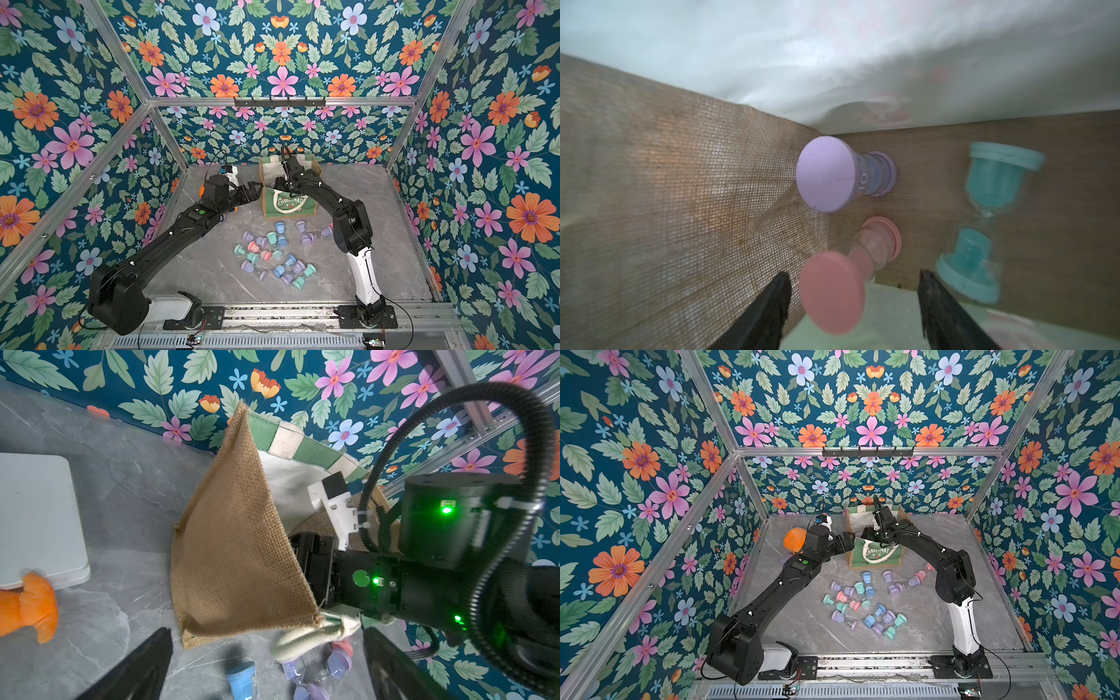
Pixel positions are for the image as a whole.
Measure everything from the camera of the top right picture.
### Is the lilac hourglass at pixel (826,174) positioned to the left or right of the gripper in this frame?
Left

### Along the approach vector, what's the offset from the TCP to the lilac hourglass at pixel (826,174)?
~3.6 cm

